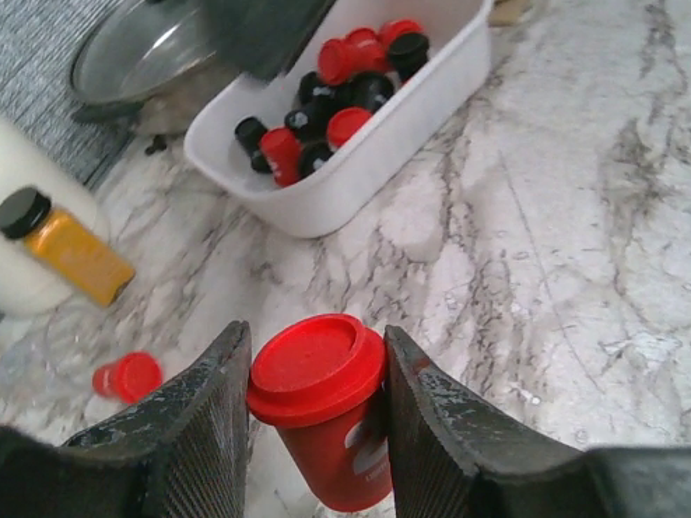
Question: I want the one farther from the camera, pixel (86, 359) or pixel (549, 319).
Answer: pixel (86, 359)

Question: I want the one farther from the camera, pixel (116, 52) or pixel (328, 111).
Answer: pixel (116, 52)

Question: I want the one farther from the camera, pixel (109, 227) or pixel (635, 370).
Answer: pixel (109, 227)

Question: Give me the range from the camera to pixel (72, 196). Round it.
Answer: 47 centimetres

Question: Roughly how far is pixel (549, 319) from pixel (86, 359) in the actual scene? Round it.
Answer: 34 centimetres

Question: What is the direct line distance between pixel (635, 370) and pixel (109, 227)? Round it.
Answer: 45 centimetres

